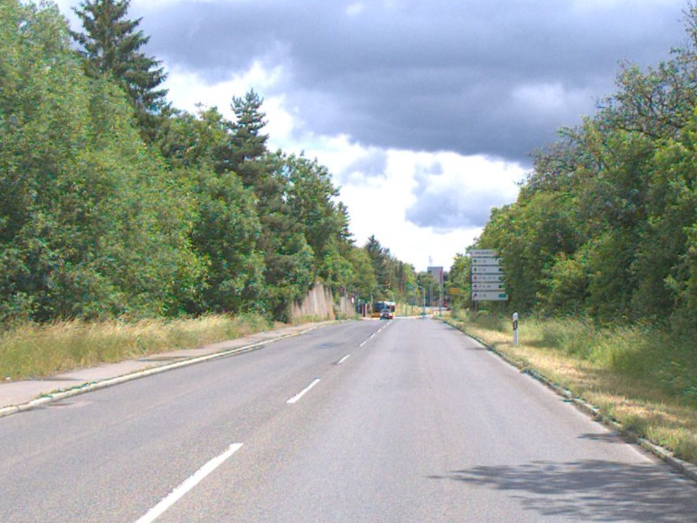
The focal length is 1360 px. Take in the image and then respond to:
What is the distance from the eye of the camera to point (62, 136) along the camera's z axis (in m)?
38.4

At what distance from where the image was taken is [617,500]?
1045cm

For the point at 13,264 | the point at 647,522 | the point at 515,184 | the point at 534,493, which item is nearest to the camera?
the point at 647,522

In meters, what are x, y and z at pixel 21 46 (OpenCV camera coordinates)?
(-9.97, -6.25, 42.66)

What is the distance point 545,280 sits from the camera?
64.8 metres

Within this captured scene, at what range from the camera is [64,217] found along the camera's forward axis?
127 ft

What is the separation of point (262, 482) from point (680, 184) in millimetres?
25189

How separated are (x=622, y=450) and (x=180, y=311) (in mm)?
41321

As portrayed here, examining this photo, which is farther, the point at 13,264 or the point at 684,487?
the point at 13,264

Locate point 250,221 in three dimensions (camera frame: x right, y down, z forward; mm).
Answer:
(-4588, -1809, 64844)

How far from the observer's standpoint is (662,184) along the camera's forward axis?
37.5 meters

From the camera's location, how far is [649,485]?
11.2m

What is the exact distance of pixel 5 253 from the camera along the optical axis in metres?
36.9

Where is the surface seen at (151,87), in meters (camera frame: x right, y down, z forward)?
(-9.48, -8.06, 67.15)

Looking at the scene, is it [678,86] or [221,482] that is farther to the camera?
[678,86]

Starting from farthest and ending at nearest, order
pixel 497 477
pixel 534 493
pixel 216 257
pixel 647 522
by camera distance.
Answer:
pixel 216 257 > pixel 497 477 > pixel 534 493 > pixel 647 522

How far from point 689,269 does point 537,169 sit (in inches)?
1825

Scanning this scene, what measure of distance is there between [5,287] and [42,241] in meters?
1.89

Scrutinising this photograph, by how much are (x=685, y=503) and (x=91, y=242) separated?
3136 cm

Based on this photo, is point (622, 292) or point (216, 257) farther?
point (216, 257)

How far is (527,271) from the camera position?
70078 mm

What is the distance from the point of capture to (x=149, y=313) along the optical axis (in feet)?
143

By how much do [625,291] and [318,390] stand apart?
861 inches
